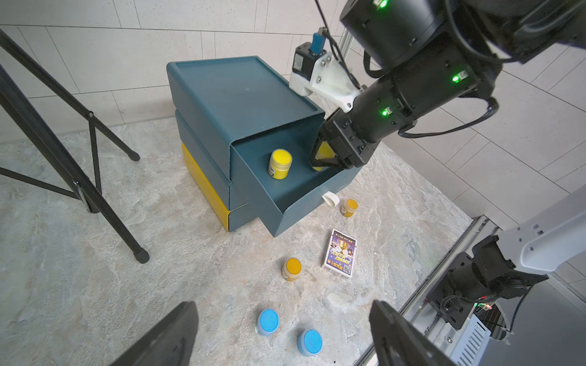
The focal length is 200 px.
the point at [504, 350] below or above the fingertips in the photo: Below.
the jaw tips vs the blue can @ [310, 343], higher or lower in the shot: Higher.
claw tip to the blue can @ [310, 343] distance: 11 inches.
